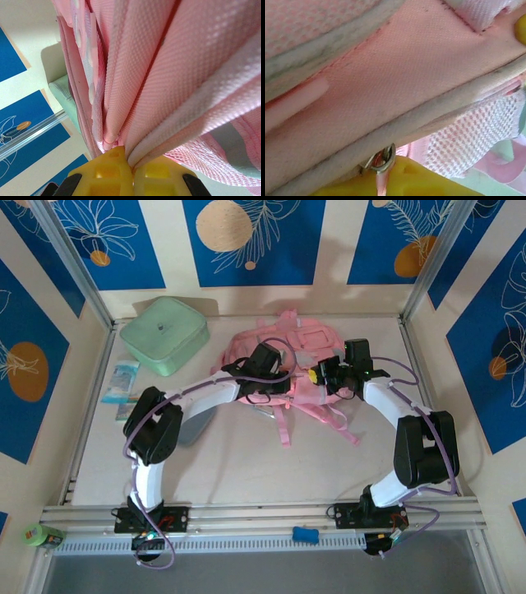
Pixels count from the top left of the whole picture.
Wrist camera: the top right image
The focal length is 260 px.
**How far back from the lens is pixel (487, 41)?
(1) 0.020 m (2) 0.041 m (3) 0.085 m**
3

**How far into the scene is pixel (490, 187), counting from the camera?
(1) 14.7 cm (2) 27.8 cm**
2

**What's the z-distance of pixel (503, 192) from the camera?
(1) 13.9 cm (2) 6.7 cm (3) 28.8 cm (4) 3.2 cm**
3

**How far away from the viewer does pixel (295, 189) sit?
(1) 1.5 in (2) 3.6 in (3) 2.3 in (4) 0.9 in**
3

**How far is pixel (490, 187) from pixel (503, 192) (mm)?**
21 mm

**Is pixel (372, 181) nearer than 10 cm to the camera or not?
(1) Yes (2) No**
1

